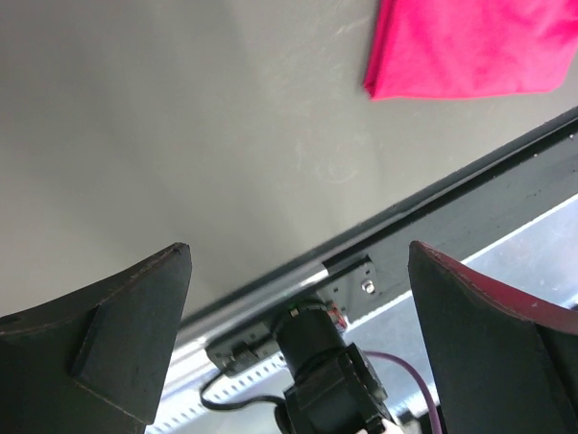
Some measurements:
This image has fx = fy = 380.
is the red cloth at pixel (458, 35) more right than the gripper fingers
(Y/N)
Y.
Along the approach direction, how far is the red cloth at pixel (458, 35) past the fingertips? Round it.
8in.
